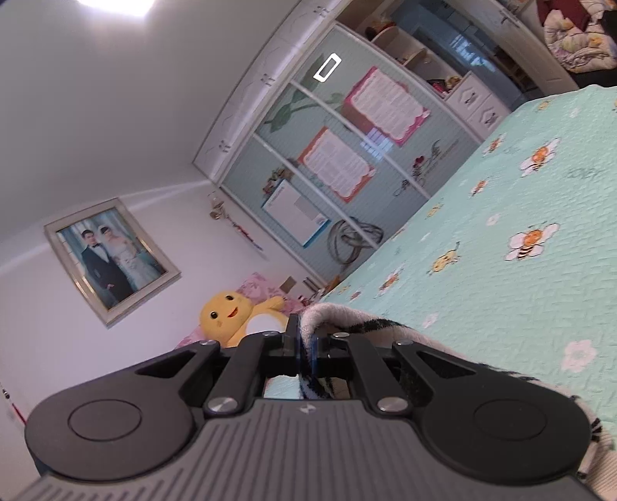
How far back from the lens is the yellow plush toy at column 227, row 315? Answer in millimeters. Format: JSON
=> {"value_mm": 1563}
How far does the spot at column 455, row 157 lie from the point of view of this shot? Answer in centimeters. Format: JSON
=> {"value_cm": 208.4}
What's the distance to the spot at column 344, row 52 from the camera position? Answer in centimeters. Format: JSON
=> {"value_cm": 204.5}
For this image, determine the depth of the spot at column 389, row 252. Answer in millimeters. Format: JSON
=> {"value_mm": 1474}
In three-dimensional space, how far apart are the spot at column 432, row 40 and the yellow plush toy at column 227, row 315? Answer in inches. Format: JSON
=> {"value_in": 141.5}
